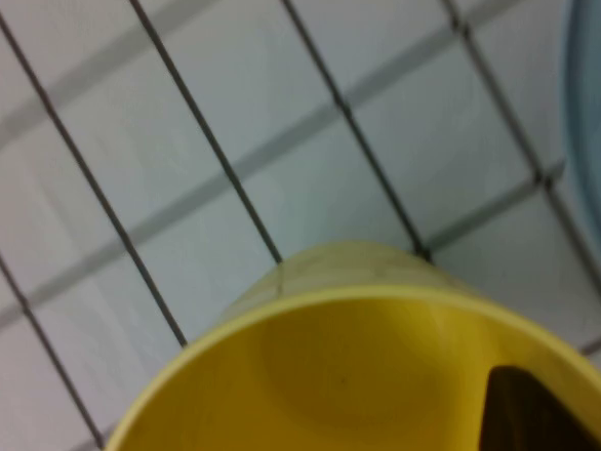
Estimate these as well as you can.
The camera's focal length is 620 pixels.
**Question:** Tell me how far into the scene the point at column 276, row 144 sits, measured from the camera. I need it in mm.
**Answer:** 194 mm

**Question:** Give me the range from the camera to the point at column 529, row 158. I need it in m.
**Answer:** 0.189 m

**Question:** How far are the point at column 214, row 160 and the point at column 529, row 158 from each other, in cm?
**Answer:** 9.6 cm

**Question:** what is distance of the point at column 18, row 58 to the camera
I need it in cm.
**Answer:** 20.0 cm

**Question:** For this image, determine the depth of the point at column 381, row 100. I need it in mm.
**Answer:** 191 mm

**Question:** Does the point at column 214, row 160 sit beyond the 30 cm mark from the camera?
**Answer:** no

